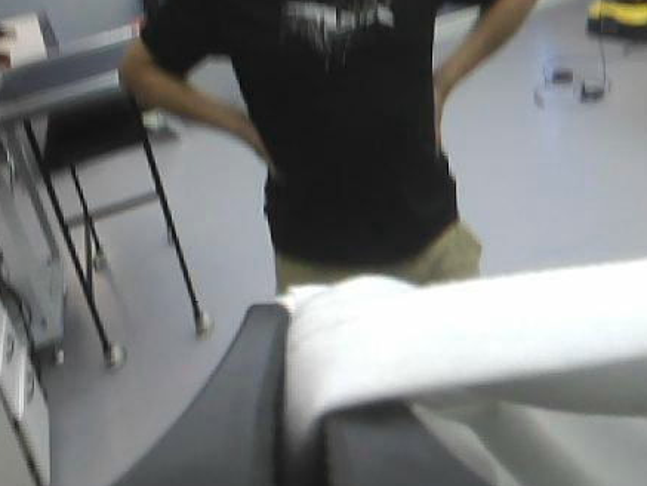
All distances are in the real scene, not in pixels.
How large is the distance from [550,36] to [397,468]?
17.436 ft

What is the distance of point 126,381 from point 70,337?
20.36 inches

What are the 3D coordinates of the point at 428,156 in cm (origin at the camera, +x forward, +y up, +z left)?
(133.5, 15.8, -19.2)

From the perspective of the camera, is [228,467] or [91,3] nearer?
[228,467]

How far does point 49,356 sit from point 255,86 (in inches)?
85.31

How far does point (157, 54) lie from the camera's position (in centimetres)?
125.8

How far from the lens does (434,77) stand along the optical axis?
1.32 metres

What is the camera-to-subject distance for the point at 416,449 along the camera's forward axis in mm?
79

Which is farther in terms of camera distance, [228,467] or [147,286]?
[147,286]

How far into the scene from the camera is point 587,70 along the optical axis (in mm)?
4182

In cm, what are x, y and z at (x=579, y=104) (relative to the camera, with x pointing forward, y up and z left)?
(381.8, 72.2, -132.7)

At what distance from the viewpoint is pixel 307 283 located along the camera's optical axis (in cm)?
143.5

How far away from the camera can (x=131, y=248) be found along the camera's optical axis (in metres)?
3.76

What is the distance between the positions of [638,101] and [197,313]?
2.40 m

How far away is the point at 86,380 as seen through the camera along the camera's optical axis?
2.82 m

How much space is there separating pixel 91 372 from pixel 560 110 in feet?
8.51

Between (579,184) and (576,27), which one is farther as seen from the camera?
(576,27)

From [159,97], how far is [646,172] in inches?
93.13

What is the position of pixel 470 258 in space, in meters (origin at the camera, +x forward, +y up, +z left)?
(1.435, -0.028, -0.281)

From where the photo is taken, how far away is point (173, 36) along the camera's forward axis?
4.037 feet

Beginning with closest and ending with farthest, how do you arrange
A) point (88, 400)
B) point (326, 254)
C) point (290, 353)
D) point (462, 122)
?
point (290, 353) → point (326, 254) → point (88, 400) → point (462, 122)

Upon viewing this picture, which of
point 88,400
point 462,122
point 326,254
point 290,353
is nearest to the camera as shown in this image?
point 290,353

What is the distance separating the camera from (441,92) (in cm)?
133.3
